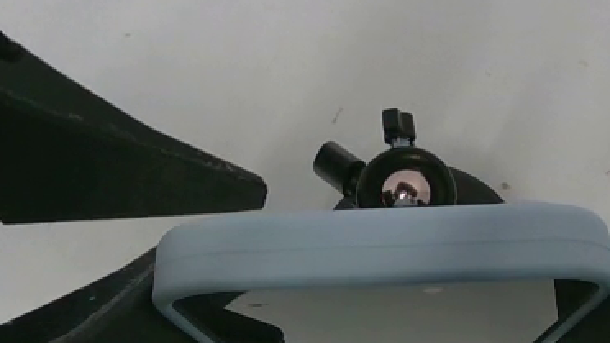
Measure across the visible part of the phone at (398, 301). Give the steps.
Actual size ≈ 7.4 cm
Edges: (162, 310), (607, 294)
Size in the image = √((607 - 162)² + (310 - 294)²) = 445 px
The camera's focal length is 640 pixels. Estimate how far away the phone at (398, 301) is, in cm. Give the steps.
Depth = focal length × actual size / size in the image = 640 × 7.4 / 445 = 10.6 cm
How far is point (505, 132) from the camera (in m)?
0.361
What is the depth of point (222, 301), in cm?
10.1
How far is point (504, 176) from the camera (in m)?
0.353
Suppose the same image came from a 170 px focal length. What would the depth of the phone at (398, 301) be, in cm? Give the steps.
Depth = focal length × actual size / size in the image = 170 × 7.4 / 445 = 2.8 cm
